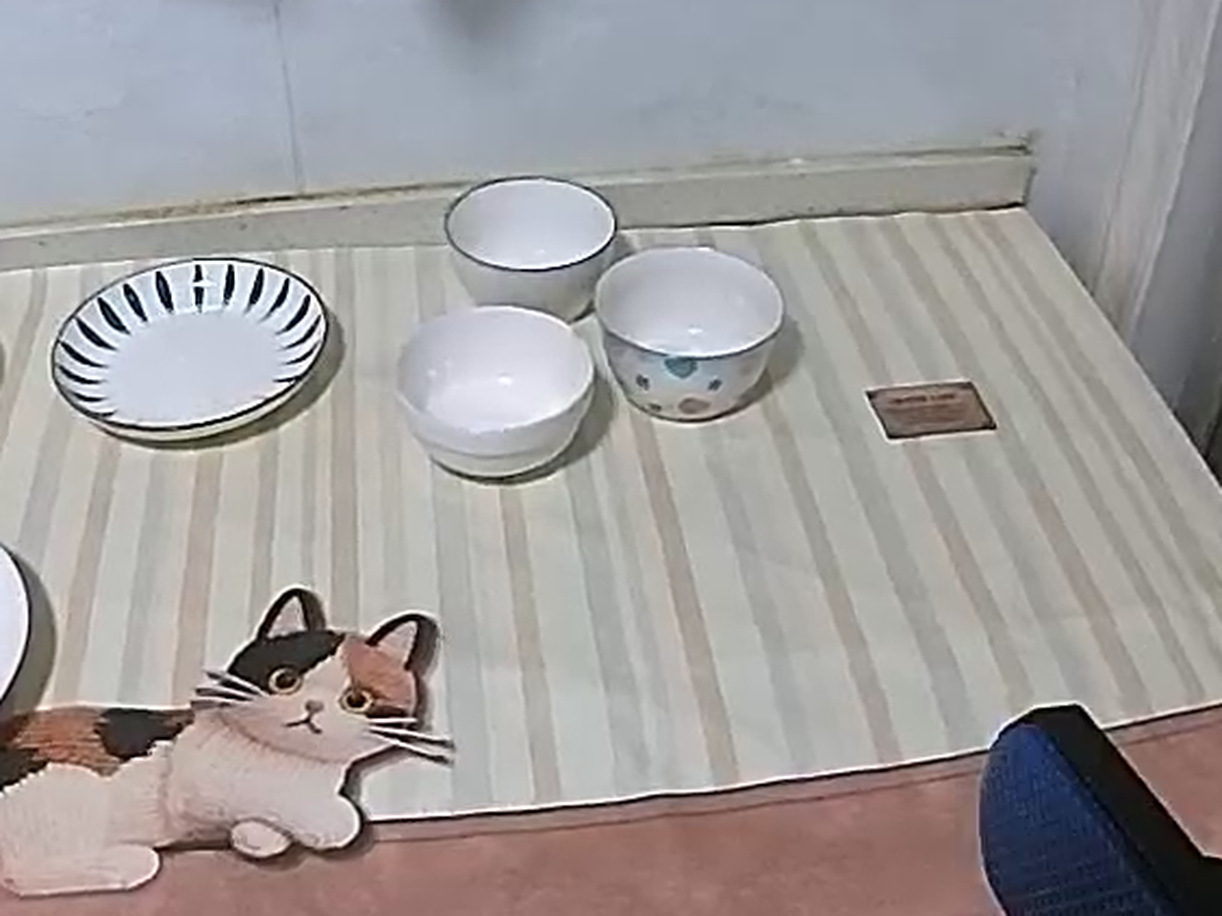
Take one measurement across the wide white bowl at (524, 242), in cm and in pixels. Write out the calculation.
Actual size ≈ 10.5 cm
Opposite edges: (446, 227), (608, 258)
Size in the image = √((608 − 446)² + (258 − 227)²) = 165 px
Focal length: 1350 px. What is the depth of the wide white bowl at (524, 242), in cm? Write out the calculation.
Distance = focal length × actual size / size in the image = 1350 × 10.5 / 165 = 85.9 cm
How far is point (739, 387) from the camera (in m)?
0.770
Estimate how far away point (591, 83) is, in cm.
88.2
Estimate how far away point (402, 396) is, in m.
0.761
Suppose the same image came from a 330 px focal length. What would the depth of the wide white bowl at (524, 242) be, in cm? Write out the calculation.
Distance = focal length × actual size / size in the image = 330 × 10.5 / 165 = 21.0 cm
